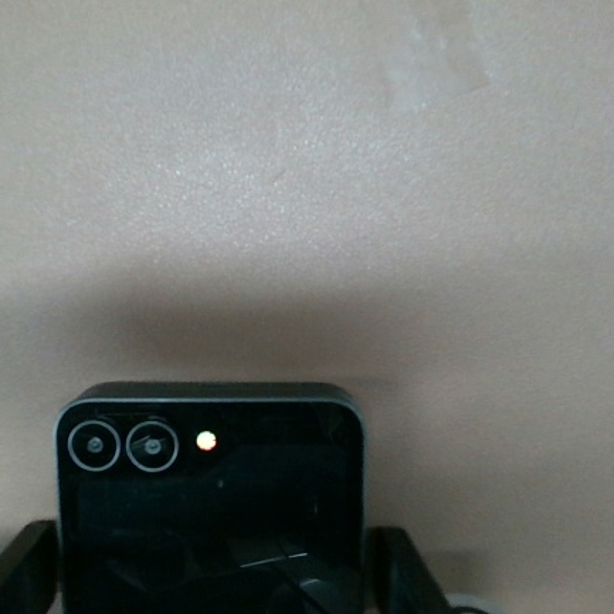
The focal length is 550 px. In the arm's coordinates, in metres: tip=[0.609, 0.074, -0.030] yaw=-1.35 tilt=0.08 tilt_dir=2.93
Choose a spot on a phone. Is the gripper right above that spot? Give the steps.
Phone: pixel (210, 498)
Going straight down, the gripper lands at: (215, 540)
Gap right in the picture ≈ 0.003 m
Gap up in the picture ≈ 0.030 m
Picture right, in the arm's axes = (cos(yaw), sin(yaw)) = (cos(-1.35), sin(-1.35)) = (0.219, -0.976)
Picture up, in the arm's axes = (-sin(yaw), cos(yaw)) = (0.976, 0.219)
Move = gap right × picture right + gap up × picture up = 0.003 × (0.219, -0.976) + 0.030 × (0.976, 0.219) = (0.030, 0.004) m
New position = tip + move = (0.609, 0.074) + (0.030, 0.004) = (0.639, 0.078) m
Distance to move = √(0.030² + 0.004²) = 0.030 m
Lined up (within 0.02 m)? 0.030 ≥ 0.02, so no
